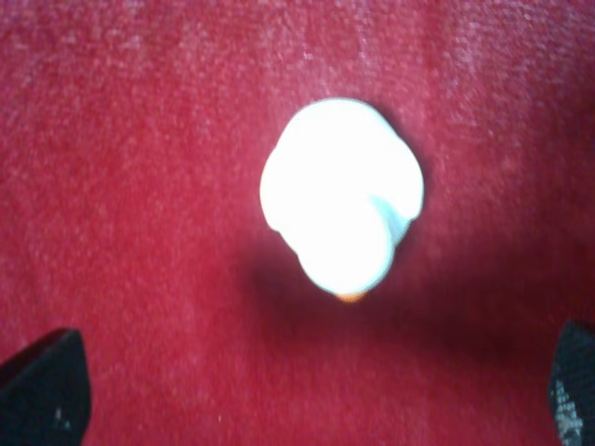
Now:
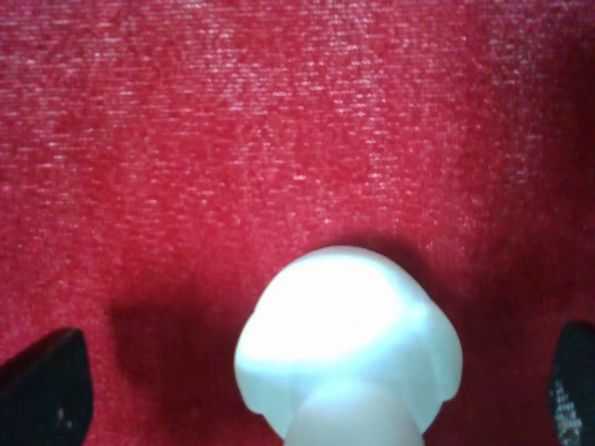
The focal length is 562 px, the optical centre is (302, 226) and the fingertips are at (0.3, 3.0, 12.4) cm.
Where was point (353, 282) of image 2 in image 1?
[346, 119]
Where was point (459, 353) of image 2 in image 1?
[423, 182]
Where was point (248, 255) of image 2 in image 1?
[269, 119]
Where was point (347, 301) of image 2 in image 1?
[341, 132]
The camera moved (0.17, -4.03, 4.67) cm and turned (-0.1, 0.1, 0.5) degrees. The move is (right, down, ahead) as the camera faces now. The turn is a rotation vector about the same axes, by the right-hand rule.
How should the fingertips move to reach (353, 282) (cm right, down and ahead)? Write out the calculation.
Match in image 1: (346, 119)
Lens distortion: small
Without the rotation = (346, 119) rotated by (0.1, -0.1, -0.5) degrees = (344, 118)
Parallax in y = 118 - 282 = -164 px
Pixels from centre = 118 - 226 = -108 px
Depth = (focal length * move down - pixels from centre * move ahead) / parallax = (562 * (-4.03) - (-108) * 4.67) / (-164) = (-2264.86 - (-504.36)) / (-164) = -1760.5 / (-164) = 10.7 cm
Right of the camera = (x - centre x) * depth / focal length = (353 - 302) * 10.7 / 562 = 1.0 cm
Down from the camera = (y - centre y) * depth / focal length = (282 - 226) * 10.7 / 562 = 1.1 cm
From the fingertips = (right, down, depth) - fingertips = (1.0, 1.1, 10.7) - (0.3, 3.0, 12.4) = (0.7, -1.9, -1.7) cm
Between the fingers? no
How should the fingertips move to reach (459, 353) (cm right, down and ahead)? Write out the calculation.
Match in image 1: (423, 182)
Lens distortion: small
Without the rotation = (423, 182) rotated by (0.1, -0.1, -0.5) degrees = (422, 180)
Parallax in y = 180 - 353 = -173 px
Pixels from centre = 180 - 226 = -46 px
Depth = (focal length * move down - pixels from centre * move ahead) / parallax = (562 * (-4.03) - (-46) * 4.67) / (-173) = (-2264.86 - (-214.82)) / (-173) = -2050.04 / (-173) = 11.8 cm
Right of the camera = (x - centre x) * depth / focal length = (459 - 302) * 11.8 / 562 = 3.3 cm
Down from the camera = (y - centre y) * depth / focal length = (353 - 226) * 11.8 / 562 = 2.7 cm
From the fingertips = (right, down, depth) - fingertips = (3.3, 2.7, 11.8) - (0.3, 3.0, 12.4) = (3.0, -0.3, -0.6) cm
Between the fingers? maybe
